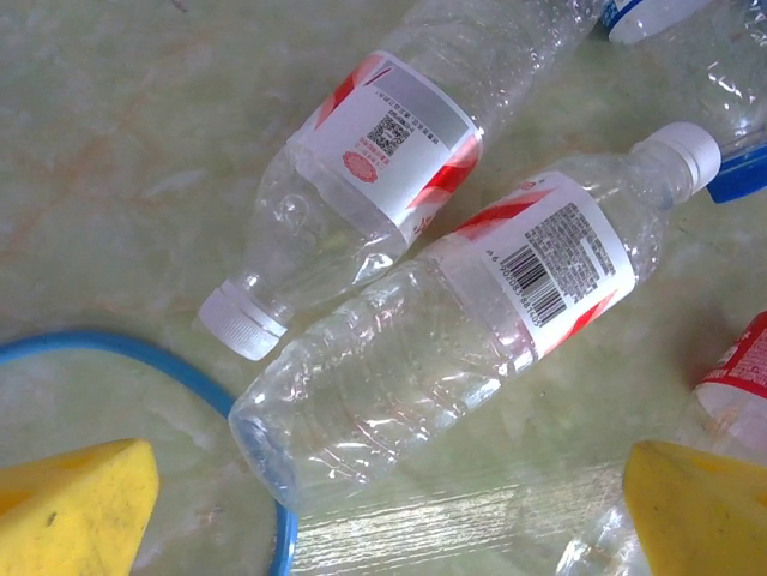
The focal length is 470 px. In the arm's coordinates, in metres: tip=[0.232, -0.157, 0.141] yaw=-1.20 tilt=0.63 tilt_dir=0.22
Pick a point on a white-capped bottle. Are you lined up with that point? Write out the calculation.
White-capped bottle: at (416, 351)
Spot straight below the gripper: (368, 395)
Gap right in the image ≈ 0.017 m
Gap up in the image ≈ 0.016 m
Image right, in the arm's axes = (cos(yaw), sin(yaw)) = (cos(-1.20), sin(-1.20)) = (0.362, -0.932)
Image up, in the arm's axes = (-sin(yaw), cos(yaw)) = (0.932, 0.362)
Move = gap right * image right + gap up * image up = 0.017 * (0.362, -0.932) + 0.016 * (0.932, 0.362) = (0.021, -0.010) m
Target = tip + move = (0.232, -0.157) + (0.021, -0.010) = (0.253, -0.167) m
Distance to move = sqrt(0.021^2 + (-0.010)^2) = 0.023 m
Lined up (within 0.02 m)? 0.023 >= 0.02, so no
